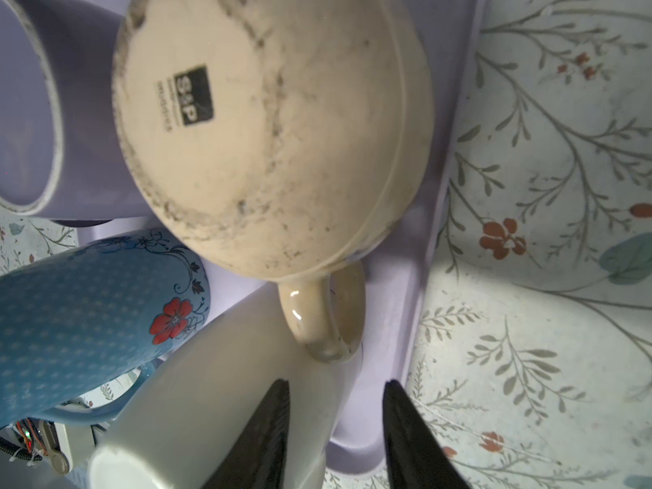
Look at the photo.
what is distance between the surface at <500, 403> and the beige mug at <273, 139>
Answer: 16 cm
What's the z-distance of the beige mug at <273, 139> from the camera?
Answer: 6 cm
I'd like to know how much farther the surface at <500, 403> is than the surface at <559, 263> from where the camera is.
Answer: 2 cm
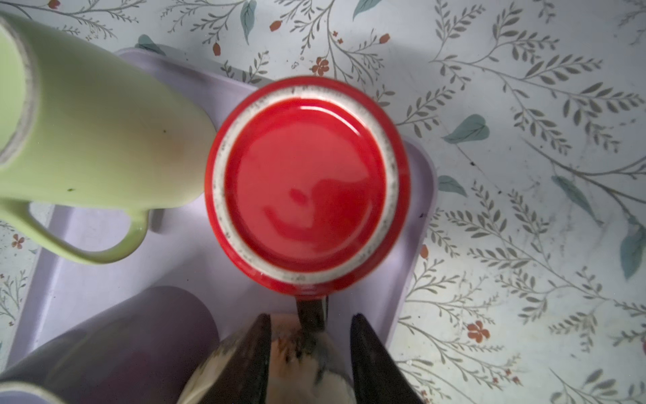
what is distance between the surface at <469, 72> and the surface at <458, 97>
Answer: 2 cm
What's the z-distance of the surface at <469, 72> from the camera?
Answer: 16 cm
